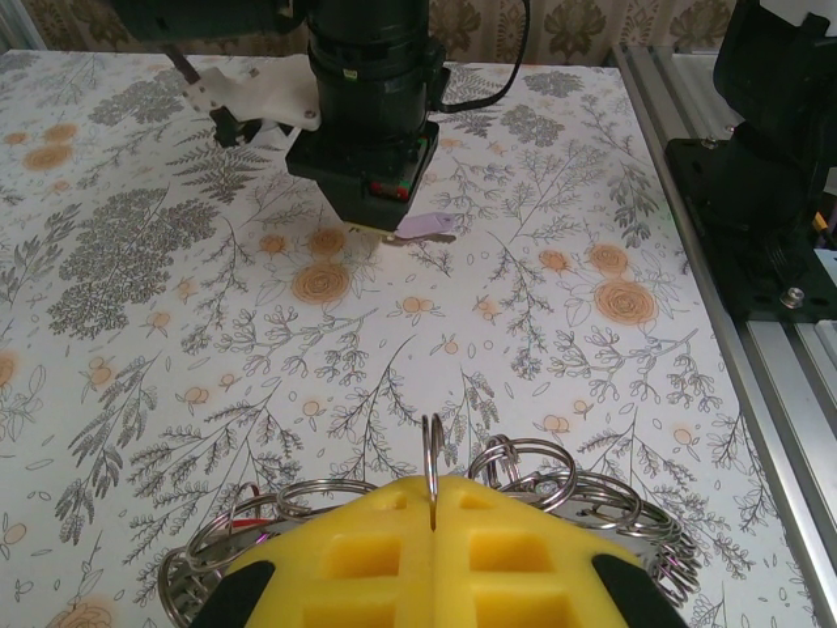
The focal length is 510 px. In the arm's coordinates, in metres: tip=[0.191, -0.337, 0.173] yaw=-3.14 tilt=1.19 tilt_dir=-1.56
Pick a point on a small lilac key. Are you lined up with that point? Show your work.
Small lilac key: pixel (420, 226)
Spot straight below the gripper: below the picture
Offset right in the picture ≈ -0.010 m
Offset up in the picture ≈ 0.268 m
Picture right, in the arm's axes = (cos(yaw), sin(yaw)) = (cos(-3.14), sin(-3.14)) = (-1.000, -0.002)
Picture up, in the arm's axes = (-sin(yaw), cos(yaw)) = (0.002, -1.000)
Move = offset right × picture right + offset up × picture up = -0.010 × (-1.000, -0.002) + 0.268 × (0.002, -1.000) = (0.011, -0.268) m
Target = tip + move = (0.191, -0.337) + (0.011, -0.268) = (0.202, -0.605) m
Distance to move = √(0.011² + (-0.268)²) = 0.268 m
Lined up (within 0.02 m)? 0.268 ≥ 0.02, so no
